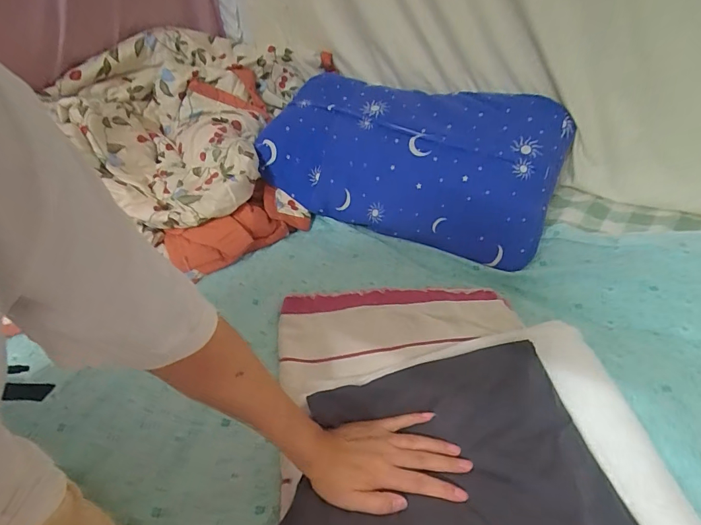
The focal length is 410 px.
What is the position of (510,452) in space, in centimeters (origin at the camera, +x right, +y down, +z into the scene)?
(17.5, 20.7, 45.0)

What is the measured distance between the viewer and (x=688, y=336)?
62.5cm

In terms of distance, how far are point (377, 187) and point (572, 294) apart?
391 millimetres

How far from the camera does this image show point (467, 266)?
739mm

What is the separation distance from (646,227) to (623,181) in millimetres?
106

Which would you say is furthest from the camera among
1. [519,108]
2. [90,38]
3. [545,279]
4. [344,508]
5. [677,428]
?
[90,38]

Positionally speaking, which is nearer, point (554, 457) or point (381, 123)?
point (554, 457)

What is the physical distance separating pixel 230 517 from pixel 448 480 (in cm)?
24.4

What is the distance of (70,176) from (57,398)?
47.9 cm

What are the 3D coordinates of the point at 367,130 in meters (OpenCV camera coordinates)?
(0.036, -0.271, 0.846)

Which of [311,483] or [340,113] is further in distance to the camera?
[340,113]

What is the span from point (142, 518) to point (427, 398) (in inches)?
13.91

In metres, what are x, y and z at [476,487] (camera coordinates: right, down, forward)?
(0.134, 0.238, 0.437)

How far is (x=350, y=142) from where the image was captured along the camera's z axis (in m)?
0.81

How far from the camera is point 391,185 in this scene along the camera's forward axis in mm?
784

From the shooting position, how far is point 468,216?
0.74m

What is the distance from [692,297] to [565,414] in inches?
15.20

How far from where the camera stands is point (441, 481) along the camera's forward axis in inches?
17.32

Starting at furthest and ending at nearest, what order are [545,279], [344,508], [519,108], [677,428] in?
[519,108] → [545,279] → [677,428] → [344,508]

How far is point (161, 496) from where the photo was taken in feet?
1.58

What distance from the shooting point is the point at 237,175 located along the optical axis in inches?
30.11

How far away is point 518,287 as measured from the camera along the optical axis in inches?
28.05

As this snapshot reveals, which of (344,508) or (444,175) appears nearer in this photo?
(344,508)
